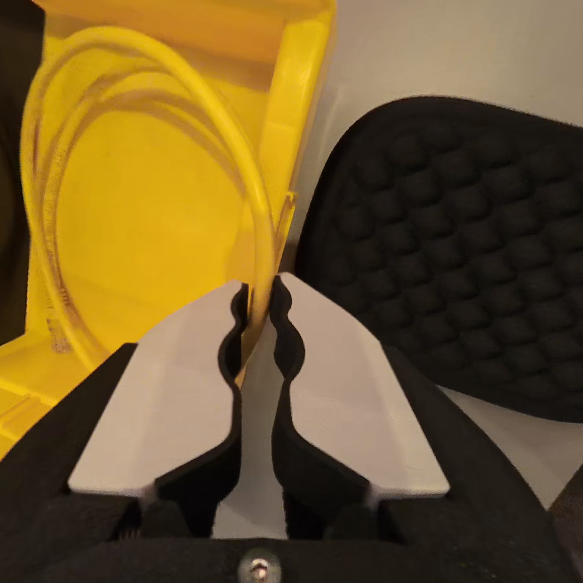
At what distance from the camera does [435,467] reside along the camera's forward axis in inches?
2.66

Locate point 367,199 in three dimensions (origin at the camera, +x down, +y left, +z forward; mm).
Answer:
(-41, -34, 179)

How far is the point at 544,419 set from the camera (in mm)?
210

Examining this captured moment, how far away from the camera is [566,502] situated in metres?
1.023

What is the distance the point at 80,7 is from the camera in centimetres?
17.4

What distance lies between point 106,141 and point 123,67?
0.122ft

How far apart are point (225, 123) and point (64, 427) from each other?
0.096 metres

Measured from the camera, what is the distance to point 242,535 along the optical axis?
0.257 metres

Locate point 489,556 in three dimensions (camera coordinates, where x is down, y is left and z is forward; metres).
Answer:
(0.039, -0.028, 0.056)

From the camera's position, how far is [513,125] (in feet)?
0.550

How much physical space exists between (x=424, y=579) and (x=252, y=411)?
0.635 feet

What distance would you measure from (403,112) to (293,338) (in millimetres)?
124

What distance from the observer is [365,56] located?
7.16 inches

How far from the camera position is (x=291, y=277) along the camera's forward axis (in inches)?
4.87

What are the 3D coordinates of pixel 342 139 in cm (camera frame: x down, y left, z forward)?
(-7.0, -2.2, 18.1)

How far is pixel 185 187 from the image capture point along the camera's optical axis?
0.665ft
